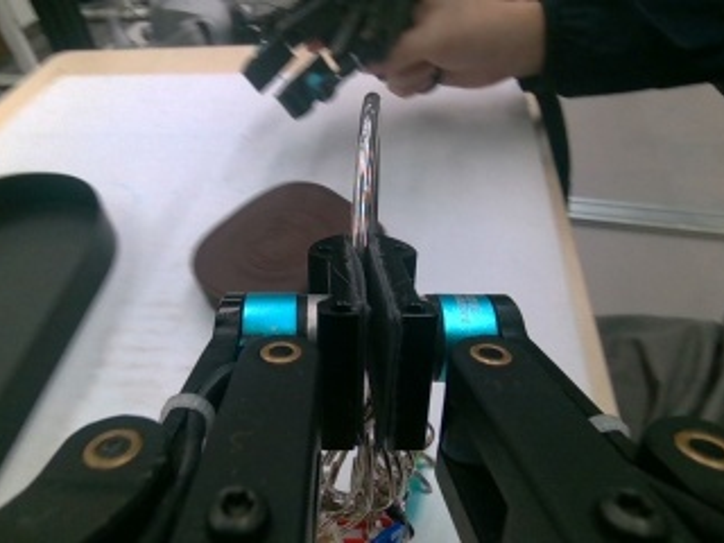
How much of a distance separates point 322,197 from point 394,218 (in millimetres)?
56

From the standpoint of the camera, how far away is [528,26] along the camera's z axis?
0.328 meters

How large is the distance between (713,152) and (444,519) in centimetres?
159.8

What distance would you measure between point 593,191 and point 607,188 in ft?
0.129

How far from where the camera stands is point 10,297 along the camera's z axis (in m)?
0.300

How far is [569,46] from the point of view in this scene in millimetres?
334

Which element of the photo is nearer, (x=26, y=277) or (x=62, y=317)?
(x=62, y=317)

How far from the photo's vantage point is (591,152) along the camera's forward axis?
4.779 feet

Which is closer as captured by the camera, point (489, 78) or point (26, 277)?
point (26, 277)

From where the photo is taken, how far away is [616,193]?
1.330 m

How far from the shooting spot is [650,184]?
1.355 metres

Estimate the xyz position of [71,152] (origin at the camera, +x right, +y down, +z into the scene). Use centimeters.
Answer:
(-26.1, -10.7, 41.6)

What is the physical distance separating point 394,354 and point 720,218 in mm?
1456

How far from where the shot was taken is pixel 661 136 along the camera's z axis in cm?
149.9

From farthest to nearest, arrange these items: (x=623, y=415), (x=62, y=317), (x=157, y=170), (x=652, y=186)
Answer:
(x=652, y=186)
(x=157, y=170)
(x=623, y=415)
(x=62, y=317)

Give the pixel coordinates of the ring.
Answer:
(363,170)

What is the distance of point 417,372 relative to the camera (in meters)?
0.085

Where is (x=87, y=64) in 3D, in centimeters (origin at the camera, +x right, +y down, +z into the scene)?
(-32.2, -24.3, 54.4)
